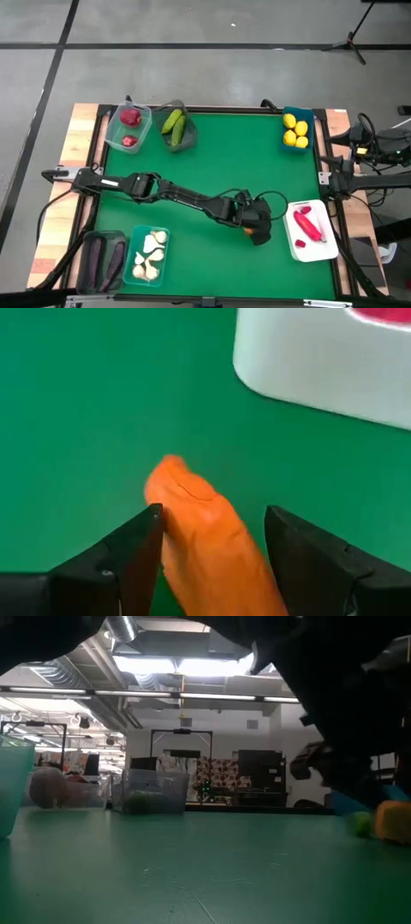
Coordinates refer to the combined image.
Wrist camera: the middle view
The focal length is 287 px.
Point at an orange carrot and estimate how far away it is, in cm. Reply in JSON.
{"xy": [209, 538], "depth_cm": 10.0}
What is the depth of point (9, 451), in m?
0.145
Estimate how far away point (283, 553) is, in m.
0.080
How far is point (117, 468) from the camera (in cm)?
14.3
